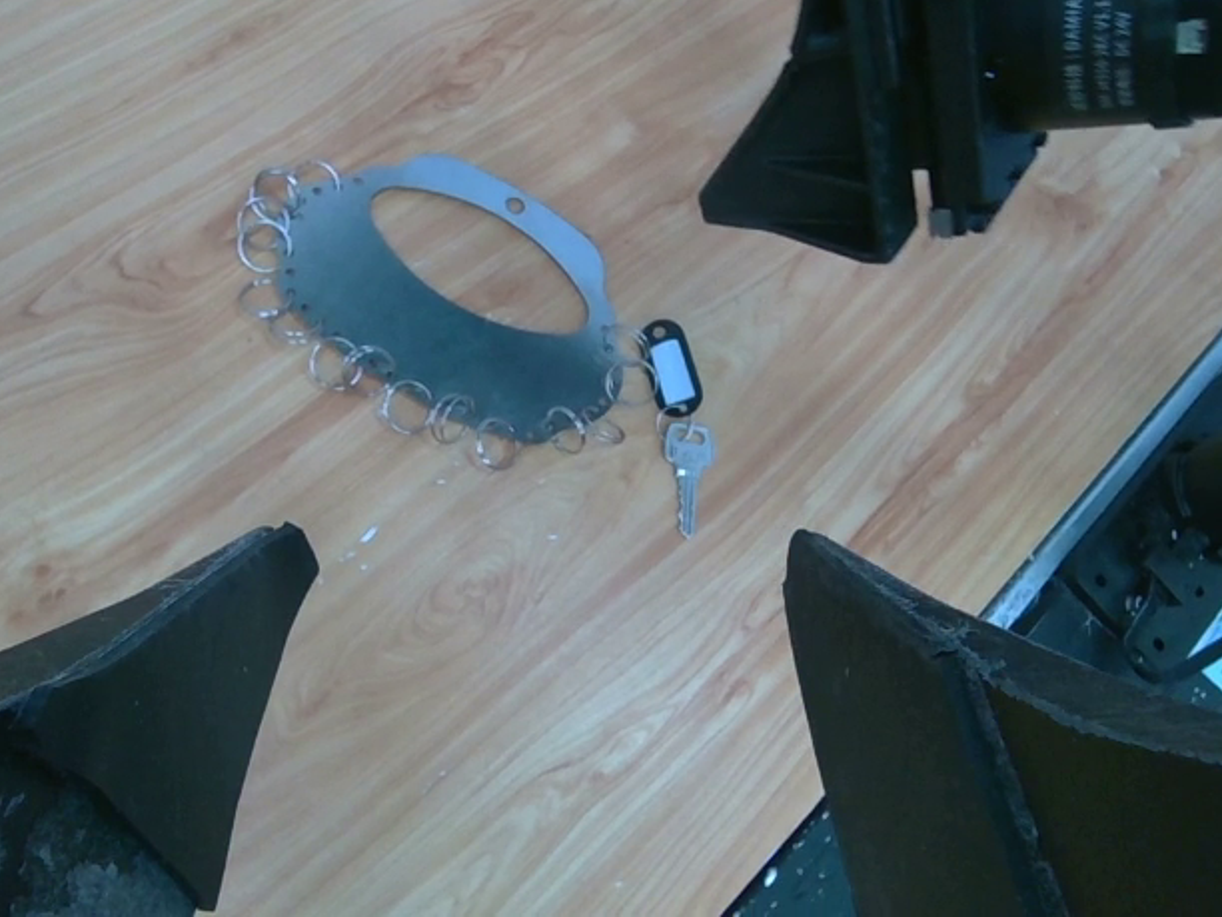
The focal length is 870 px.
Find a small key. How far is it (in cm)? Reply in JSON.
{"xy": [687, 442], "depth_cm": 40.1}
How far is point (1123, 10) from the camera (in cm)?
19.0
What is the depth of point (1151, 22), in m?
0.19
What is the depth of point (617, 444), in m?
0.40
